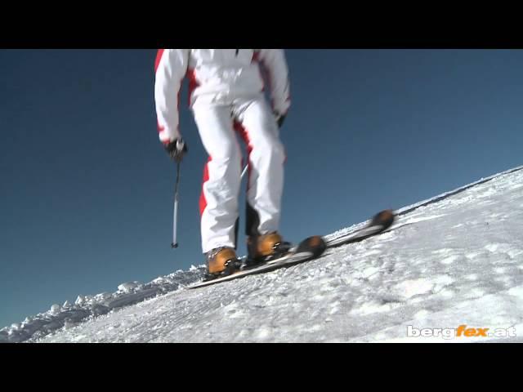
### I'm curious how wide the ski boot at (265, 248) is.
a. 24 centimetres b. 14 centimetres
b

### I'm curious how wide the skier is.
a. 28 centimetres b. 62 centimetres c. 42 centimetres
b

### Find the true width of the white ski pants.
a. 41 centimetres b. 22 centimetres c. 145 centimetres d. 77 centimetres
a

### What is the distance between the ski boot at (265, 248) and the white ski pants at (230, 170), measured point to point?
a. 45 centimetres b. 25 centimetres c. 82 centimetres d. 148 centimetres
a

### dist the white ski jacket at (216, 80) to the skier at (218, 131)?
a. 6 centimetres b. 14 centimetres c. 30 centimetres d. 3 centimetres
c

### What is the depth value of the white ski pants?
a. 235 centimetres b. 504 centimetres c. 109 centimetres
a

